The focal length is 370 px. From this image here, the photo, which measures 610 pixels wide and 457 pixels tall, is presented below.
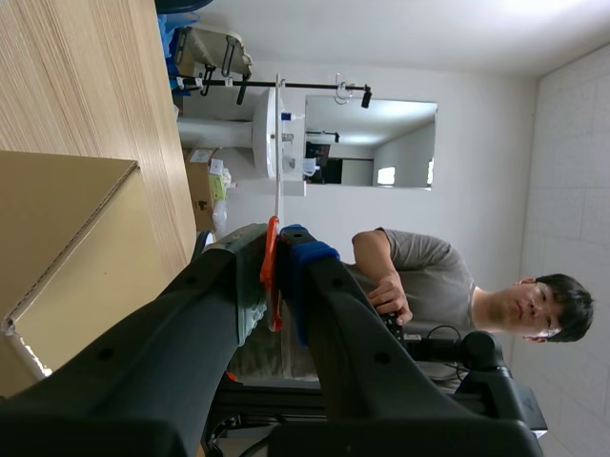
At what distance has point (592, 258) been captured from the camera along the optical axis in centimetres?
195.3

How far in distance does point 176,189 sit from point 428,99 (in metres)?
2.226

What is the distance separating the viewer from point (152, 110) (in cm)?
44.0

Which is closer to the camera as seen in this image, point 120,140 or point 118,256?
point 118,256

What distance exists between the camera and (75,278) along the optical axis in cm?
13.2

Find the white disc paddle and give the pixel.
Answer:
(278, 143)

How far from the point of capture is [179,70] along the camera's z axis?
1843mm

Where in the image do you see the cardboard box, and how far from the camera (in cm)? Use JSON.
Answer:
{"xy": [57, 248], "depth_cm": 12.7}

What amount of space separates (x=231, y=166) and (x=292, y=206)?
47.6cm

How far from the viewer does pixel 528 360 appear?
245.4 centimetres

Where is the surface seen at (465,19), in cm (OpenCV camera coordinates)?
(73.3, -98.0, 174.2)

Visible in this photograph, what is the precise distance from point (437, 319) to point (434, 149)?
167.6 centimetres

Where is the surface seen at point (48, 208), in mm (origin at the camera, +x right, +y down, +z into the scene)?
(-102, -7, 143)

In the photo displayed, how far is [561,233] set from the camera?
216.3 centimetres

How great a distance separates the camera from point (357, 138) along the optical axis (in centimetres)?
257.2

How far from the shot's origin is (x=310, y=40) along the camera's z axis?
6.724 feet

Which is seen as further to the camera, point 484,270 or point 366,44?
point 484,270

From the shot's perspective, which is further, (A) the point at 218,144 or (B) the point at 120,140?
(A) the point at 218,144

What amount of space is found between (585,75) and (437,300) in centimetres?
183.7
